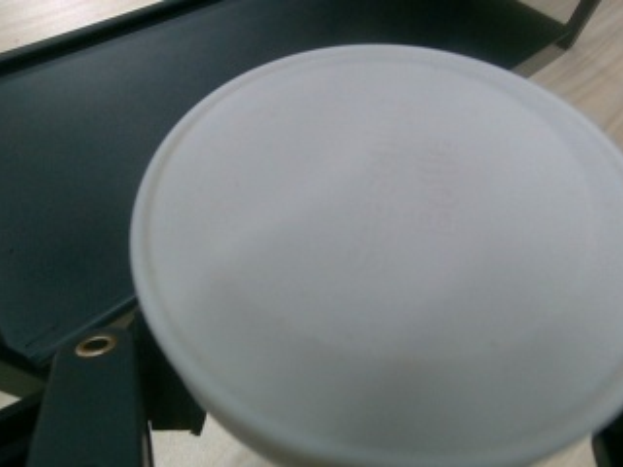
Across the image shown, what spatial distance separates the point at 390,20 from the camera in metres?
0.333

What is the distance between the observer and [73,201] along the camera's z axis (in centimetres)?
21.3

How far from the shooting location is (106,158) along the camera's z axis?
0.232m

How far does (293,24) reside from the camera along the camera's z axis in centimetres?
32.4

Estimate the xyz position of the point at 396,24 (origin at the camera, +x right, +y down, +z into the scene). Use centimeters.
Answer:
(6.7, -16.5, 33.1)

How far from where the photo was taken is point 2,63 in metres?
0.269

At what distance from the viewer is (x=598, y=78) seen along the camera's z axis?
319 millimetres

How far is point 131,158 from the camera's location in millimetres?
233

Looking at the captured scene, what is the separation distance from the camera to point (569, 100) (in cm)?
30.1

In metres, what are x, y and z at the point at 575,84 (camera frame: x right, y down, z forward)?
(0.197, -0.111, 0.313)

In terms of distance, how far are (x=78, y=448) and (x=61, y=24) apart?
0.356 m
